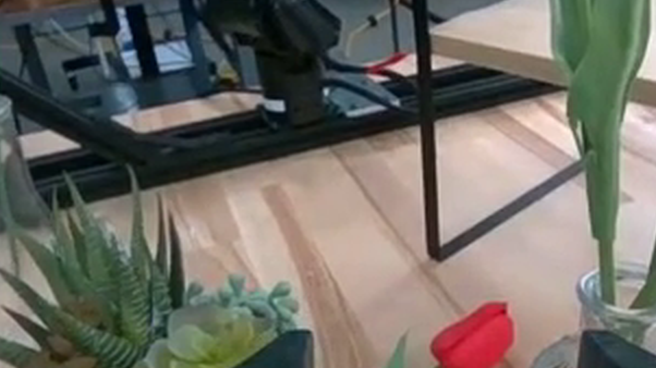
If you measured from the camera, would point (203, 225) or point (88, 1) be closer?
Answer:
point (203, 225)
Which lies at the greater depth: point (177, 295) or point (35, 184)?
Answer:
point (35, 184)
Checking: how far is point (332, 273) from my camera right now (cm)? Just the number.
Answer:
44.9
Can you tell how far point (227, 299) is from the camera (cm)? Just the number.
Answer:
31.6
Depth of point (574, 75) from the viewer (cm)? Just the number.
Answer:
18.9
